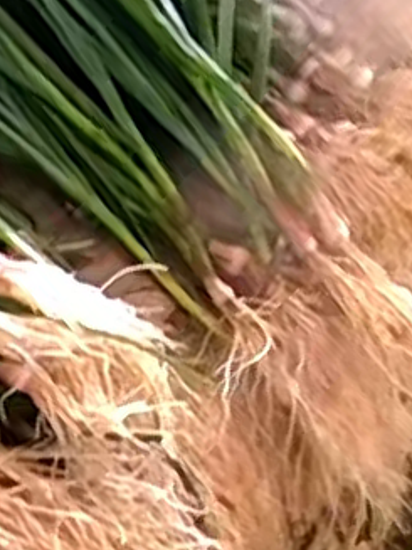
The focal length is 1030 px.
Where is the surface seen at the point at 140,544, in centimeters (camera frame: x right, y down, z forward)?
(-2.8, 11.6, 44.1)

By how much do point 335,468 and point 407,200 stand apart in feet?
0.56

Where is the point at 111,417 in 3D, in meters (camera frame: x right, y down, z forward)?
(-0.041, 0.063, 0.449)

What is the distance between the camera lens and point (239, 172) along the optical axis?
22.54 inches

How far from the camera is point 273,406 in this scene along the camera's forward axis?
21.03 inches

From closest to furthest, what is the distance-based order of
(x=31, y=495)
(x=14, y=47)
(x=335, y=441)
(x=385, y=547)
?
(x=31, y=495) → (x=335, y=441) → (x=14, y=47) → (x=385, y=547)

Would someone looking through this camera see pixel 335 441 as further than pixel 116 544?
Yes

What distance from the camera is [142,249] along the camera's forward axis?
550 mm

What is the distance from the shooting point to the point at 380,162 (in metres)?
0.60

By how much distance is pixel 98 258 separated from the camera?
1.820 ft

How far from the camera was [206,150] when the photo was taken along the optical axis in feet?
1.89

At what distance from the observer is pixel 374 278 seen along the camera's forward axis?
0.57 meters

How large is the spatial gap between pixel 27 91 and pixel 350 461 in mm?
273

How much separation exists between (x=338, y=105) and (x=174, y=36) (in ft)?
0.36

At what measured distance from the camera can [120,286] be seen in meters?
0.54

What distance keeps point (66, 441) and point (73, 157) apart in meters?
0.19

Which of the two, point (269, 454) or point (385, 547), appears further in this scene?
point (385, 547)

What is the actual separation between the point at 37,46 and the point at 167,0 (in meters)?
0.08

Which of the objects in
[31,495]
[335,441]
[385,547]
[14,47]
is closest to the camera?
[31,495]

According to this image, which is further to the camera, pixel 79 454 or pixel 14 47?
pixel 14 47

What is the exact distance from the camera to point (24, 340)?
0.46 meters

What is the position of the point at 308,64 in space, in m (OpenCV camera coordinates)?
(0.061, -0.126, 0.628)

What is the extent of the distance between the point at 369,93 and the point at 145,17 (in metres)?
0.14
